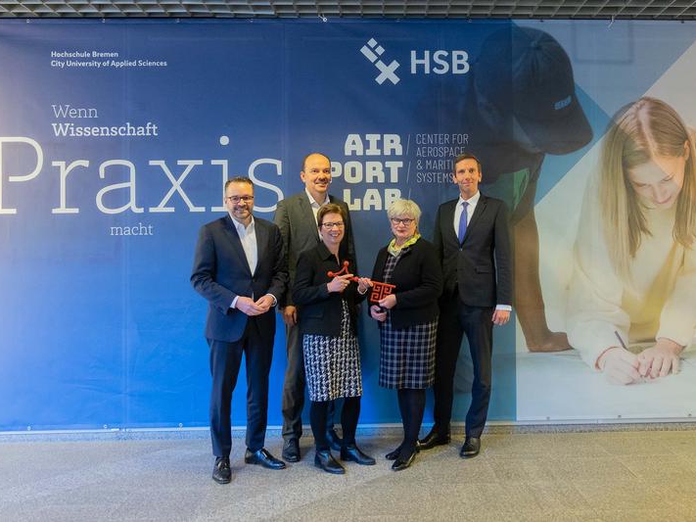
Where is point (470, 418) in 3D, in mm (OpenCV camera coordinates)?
(813, 1046, 3387)

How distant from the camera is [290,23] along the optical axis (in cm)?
382

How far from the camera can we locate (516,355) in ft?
12.4

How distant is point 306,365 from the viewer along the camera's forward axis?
3.01 meters

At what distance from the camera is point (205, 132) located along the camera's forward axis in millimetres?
3818

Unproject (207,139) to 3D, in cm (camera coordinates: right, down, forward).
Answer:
(-104, -89, 382)

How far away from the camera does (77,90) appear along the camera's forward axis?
3.83 m

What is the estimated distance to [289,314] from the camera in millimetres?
3294

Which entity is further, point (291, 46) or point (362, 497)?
point (291, 46)

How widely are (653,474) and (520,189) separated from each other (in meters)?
2.02

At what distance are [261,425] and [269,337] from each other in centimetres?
57

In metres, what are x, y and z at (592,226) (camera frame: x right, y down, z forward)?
(1.82, -0.25, 3.77)

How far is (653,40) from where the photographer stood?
3.81 metres

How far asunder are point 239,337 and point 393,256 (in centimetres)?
102

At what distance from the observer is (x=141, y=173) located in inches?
150

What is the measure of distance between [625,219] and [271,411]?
2.98 m

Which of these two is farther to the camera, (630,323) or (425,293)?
(630,323)

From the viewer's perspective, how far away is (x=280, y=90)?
12.5 feet

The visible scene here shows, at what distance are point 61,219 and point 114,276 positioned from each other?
56 cm

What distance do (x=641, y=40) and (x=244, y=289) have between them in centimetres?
345
